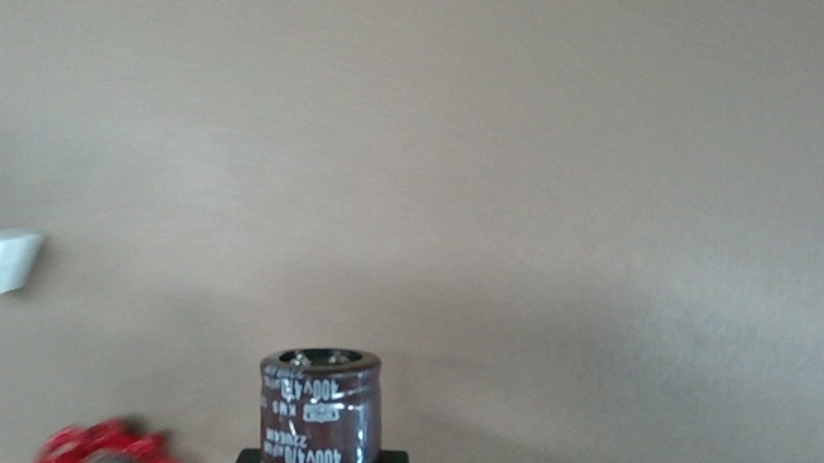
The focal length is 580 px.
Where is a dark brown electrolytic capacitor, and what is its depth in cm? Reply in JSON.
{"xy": [318, 393], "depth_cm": 12.9}
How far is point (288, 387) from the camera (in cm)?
13.1
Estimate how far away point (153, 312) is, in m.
0.227
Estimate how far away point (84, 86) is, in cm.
22.3
